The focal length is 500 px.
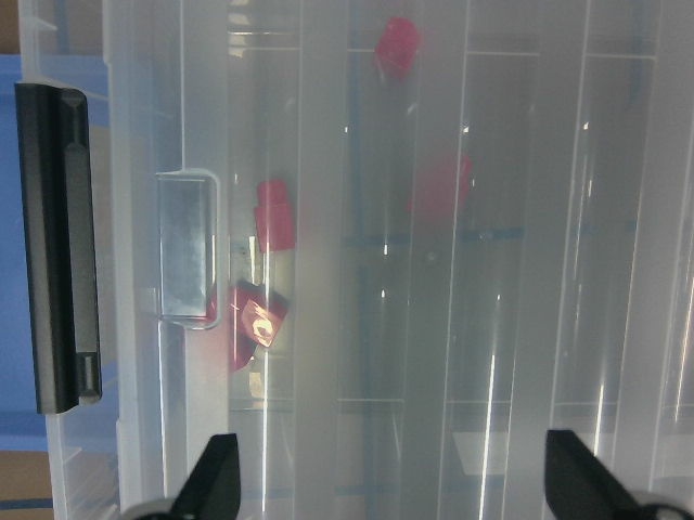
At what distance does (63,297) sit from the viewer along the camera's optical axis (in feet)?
0.910

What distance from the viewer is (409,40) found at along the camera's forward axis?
1.320ft

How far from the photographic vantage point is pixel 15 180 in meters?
0.433

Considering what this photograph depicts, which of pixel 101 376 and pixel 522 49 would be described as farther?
pixel 522 49

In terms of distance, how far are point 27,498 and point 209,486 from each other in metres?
0.481

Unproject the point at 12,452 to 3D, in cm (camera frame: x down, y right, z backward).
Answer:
(17.8, -31.5, -46.7)

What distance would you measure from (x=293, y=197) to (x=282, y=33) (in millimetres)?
135

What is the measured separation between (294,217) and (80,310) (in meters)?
0.196

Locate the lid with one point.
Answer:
(396, 489)

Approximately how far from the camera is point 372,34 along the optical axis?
414 mm

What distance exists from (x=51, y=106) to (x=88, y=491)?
230 mm

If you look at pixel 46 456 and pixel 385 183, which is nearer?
pixel 385 183

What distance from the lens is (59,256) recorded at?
274 mm

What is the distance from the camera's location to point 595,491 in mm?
114

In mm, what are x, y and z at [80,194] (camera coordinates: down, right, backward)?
(-37, -148, -277)

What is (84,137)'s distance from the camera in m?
0.274

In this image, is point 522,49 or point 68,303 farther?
point 522,49

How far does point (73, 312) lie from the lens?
11.11 inches
